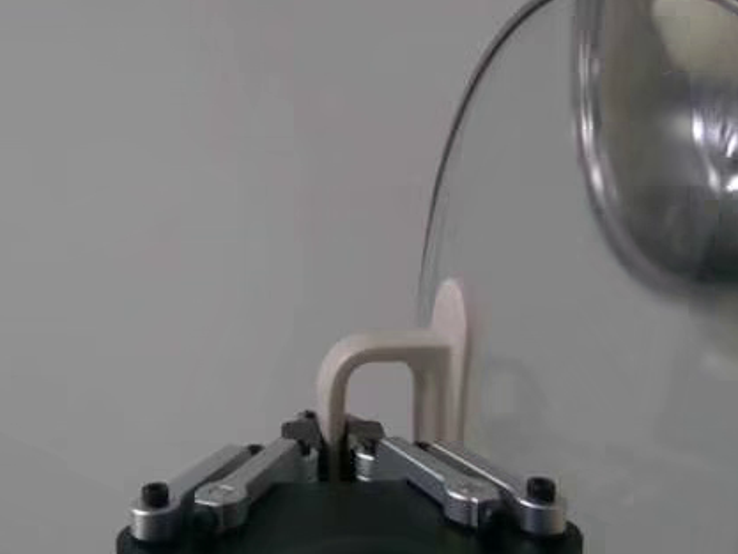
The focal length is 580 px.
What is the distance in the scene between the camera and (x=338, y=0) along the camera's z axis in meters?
0.54

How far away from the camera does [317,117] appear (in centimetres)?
54.3

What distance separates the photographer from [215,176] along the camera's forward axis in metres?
0.54

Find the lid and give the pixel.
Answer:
(611, 367)

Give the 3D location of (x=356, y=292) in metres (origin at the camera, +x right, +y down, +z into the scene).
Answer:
(-0.014, 0.015, 0.556)

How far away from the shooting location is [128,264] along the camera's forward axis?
1.790ft

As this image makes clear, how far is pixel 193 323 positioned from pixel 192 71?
239mm

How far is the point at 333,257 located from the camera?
0.55 metres

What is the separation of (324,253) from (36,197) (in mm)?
290

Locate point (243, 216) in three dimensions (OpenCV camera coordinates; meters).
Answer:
(-0.121, -0.057, 0.547)

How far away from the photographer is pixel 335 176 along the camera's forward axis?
548 millimetres

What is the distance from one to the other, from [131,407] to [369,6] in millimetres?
446

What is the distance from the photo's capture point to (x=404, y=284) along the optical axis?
556mm

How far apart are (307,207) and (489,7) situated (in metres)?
0.24

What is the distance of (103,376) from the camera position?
55.2 centimetres
